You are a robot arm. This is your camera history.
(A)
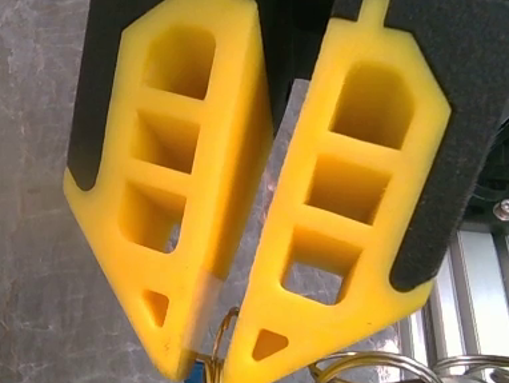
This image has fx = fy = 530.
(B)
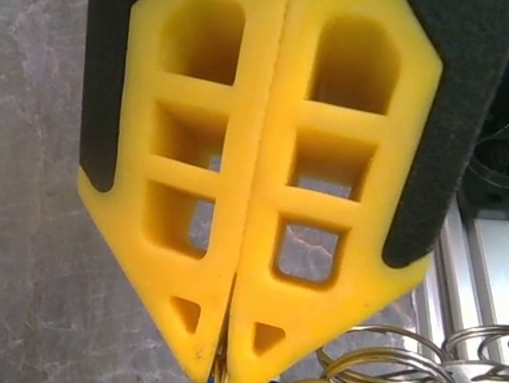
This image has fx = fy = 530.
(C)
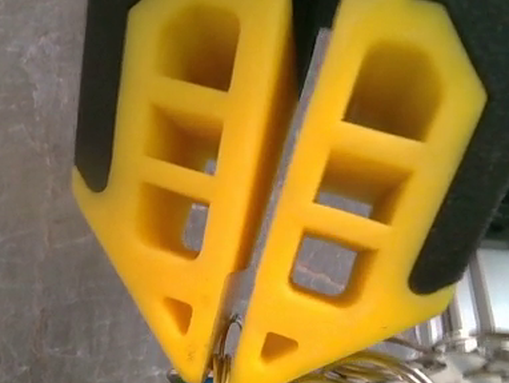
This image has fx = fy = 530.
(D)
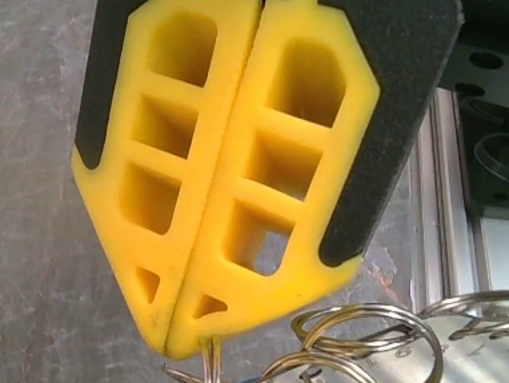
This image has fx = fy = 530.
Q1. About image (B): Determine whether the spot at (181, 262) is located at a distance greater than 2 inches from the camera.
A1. yes

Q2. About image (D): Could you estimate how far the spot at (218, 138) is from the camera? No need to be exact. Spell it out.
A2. three inches

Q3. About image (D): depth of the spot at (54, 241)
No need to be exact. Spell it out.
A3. thirteen inches

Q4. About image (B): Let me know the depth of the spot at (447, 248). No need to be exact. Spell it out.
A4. thirteen inches

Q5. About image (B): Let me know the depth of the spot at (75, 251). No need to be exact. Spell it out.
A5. twelve inches

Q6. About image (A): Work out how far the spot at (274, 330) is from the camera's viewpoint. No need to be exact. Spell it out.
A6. three inches

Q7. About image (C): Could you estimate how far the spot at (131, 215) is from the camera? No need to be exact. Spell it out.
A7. three inches

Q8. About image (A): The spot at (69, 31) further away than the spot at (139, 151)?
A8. yes

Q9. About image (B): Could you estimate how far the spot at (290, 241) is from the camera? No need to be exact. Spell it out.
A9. thirteen inches

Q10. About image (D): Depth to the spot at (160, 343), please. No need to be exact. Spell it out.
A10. three inches

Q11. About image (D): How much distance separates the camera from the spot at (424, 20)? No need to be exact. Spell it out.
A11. three inches

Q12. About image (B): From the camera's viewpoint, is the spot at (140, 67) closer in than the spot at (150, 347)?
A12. yes

